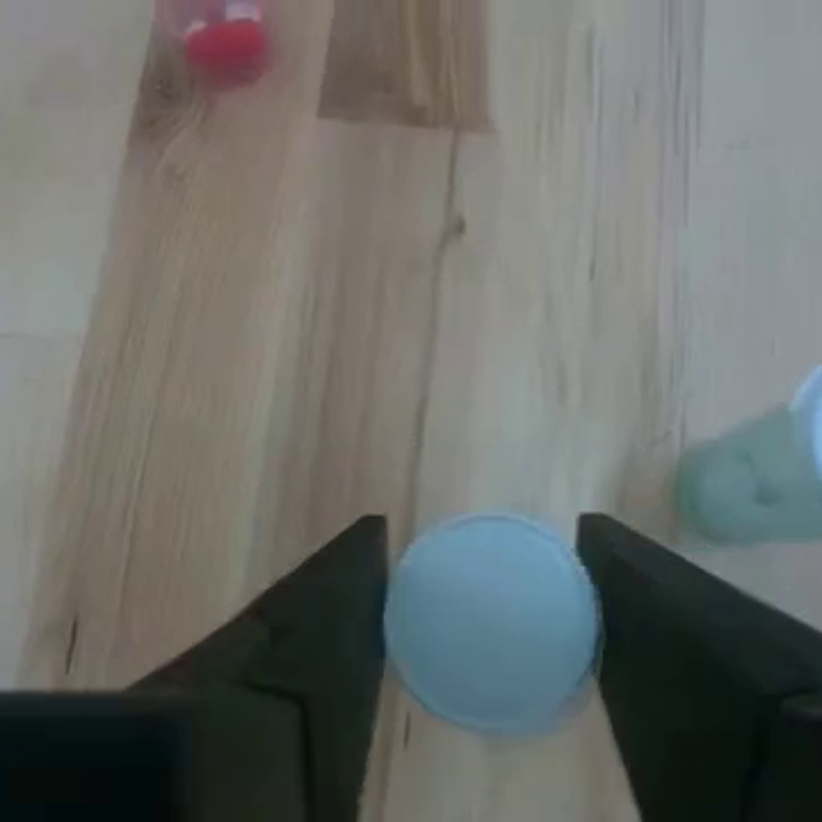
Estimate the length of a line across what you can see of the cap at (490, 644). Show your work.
Real span ≈ 2.6 cm
Endpoints: (490, 514), (490, 731)
Span in the image = 731 − 514 = 217 px
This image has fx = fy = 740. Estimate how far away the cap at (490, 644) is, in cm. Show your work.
Distance from the camera = focal length × real span / span in the image = 740 × 2.6 / 217 = 8.9 cm
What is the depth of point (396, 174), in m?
0.168
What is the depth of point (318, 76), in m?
0.174
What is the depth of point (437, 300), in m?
0.162
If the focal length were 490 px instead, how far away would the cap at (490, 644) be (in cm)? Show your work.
Distance from the camera = focal length × real span / span in the image = 490 × 2.6 / 217 = 5.9 cm
